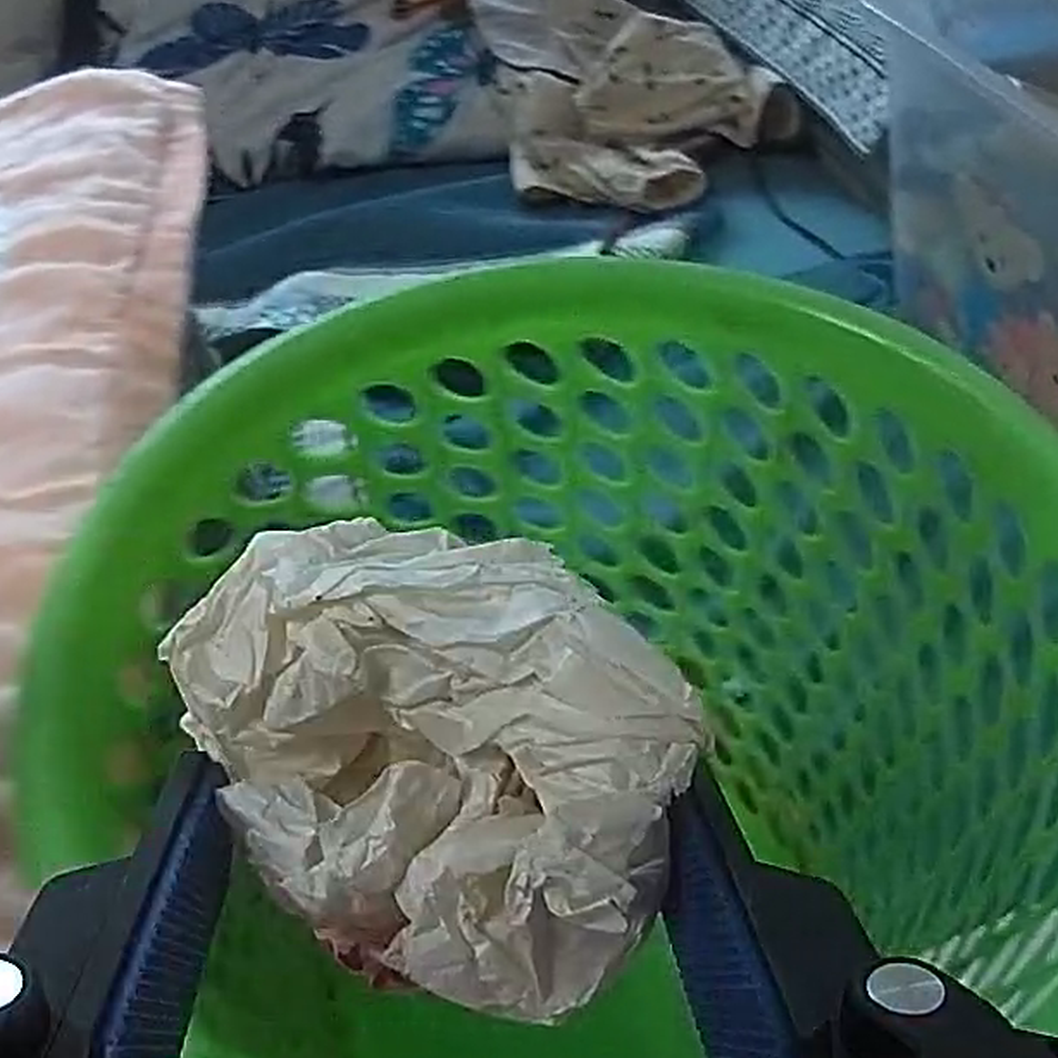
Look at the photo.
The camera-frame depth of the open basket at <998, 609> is 27.0 cm.
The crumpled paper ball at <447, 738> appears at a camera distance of 10.6 cm.
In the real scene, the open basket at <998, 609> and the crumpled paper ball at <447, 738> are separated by 22.7 cm, point to point.
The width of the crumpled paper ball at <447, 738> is 6.1 cm.
